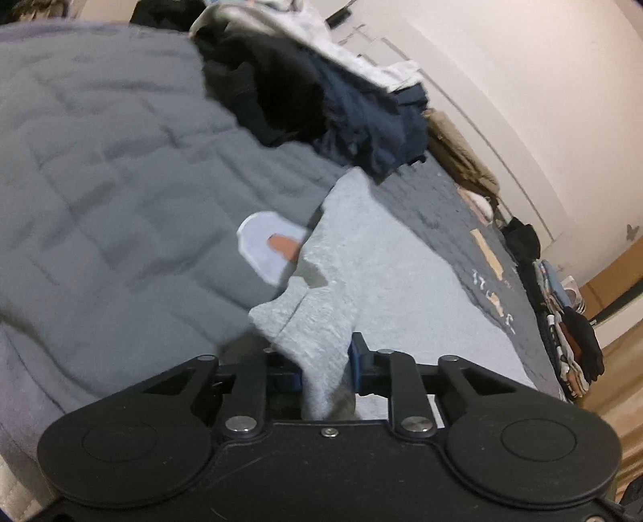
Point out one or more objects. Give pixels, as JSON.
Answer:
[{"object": "grey shirt", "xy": [362, 273]}]

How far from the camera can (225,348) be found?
135mm

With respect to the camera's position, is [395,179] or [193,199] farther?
[395,179]

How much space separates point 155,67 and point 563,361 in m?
1.27

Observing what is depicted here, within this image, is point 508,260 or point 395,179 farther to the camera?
point 508,260

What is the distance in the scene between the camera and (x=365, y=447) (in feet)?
0.18

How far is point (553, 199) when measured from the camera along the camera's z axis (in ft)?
4.99

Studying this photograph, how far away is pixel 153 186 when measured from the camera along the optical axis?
152 millimetres

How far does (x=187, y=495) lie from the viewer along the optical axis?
37mm

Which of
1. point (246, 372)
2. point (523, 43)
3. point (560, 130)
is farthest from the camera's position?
point (560, 130)

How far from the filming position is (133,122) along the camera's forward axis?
16.0cm

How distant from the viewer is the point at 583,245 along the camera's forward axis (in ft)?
5.24

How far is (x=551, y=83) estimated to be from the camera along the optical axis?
120.0 cm

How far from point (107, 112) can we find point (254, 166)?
5.19 inches

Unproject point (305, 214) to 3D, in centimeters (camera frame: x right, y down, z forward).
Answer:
(-2.0, -4.2, 24.8)

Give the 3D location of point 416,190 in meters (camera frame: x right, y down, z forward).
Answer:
(0.181, -0.155, 0.595)

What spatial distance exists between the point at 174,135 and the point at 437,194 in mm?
777

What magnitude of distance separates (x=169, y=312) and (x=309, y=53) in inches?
14.59
